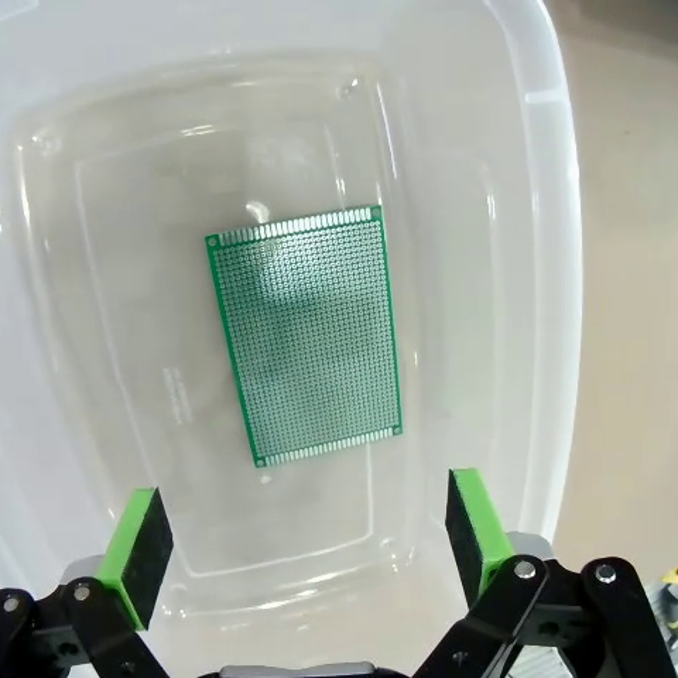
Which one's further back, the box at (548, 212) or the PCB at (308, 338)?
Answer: PCB
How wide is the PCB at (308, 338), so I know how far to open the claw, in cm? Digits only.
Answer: 8.0
